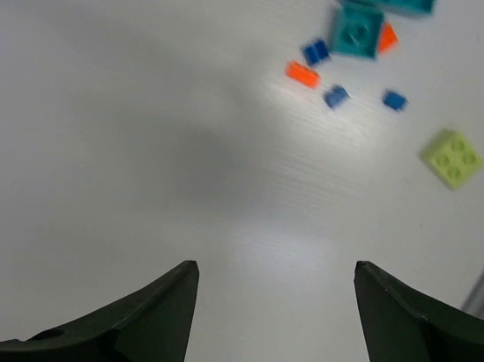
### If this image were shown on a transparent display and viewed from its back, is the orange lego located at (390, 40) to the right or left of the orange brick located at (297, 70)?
left

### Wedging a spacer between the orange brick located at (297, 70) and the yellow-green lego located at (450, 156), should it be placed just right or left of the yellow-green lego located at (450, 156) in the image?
left

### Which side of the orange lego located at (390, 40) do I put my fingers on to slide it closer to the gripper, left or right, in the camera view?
right

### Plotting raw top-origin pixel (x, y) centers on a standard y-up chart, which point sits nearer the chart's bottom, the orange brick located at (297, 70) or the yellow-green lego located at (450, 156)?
the orange brick

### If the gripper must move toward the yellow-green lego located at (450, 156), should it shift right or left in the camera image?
right

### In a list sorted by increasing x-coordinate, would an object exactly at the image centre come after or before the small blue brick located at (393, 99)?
before

